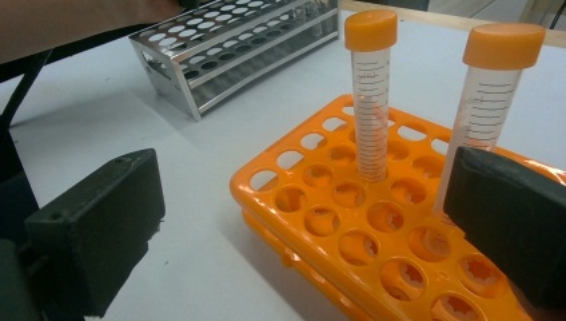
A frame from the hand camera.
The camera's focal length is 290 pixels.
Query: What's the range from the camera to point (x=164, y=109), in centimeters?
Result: 33.8 centimeters
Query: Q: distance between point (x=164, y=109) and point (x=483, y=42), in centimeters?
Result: 31.8 centimeters
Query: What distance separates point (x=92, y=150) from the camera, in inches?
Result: 11.8 inches
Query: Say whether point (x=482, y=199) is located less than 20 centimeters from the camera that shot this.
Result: yes
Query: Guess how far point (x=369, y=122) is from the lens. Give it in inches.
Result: 5.6 inches
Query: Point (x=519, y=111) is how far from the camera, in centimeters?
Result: 25.7 centimeters
